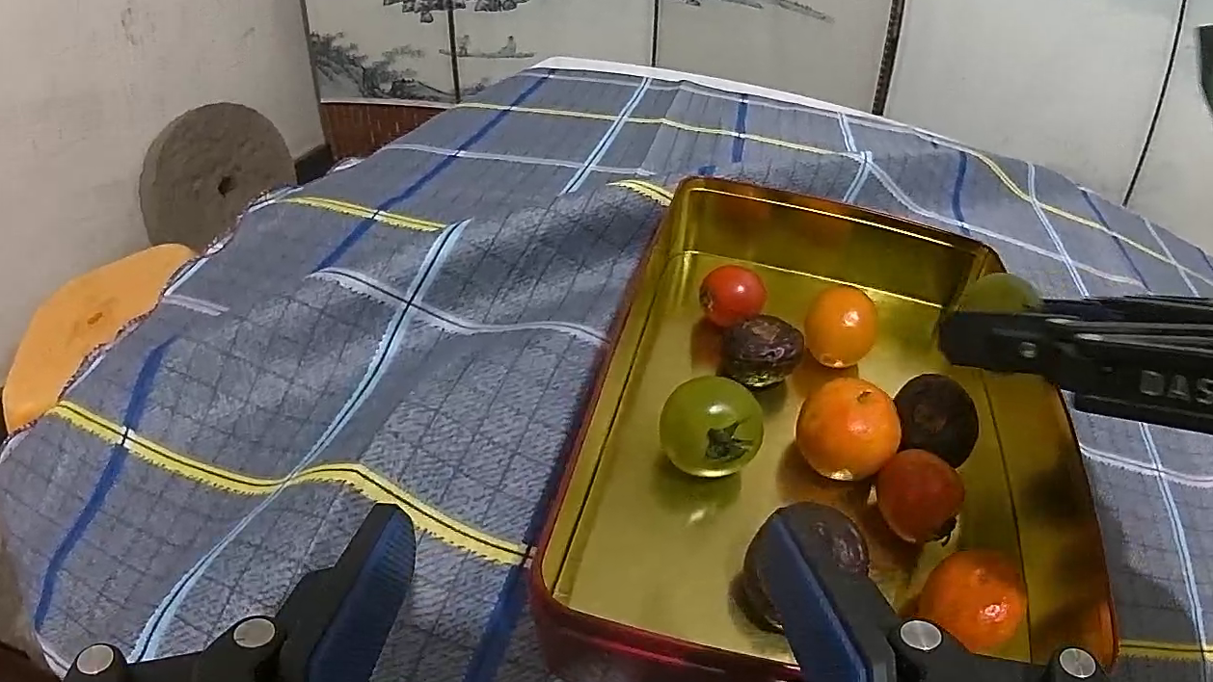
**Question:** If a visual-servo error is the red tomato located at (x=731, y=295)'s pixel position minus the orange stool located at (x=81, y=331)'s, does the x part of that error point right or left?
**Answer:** right

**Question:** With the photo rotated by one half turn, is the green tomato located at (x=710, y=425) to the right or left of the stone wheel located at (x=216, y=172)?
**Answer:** left

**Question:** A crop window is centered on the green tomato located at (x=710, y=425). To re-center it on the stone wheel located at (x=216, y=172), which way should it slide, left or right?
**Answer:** left

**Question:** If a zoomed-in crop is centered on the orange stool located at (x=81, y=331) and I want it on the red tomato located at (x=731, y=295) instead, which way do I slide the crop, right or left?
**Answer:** right

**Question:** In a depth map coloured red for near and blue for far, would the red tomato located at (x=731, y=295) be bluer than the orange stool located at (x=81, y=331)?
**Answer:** no

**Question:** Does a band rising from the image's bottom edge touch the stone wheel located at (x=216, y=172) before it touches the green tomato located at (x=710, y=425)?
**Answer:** no

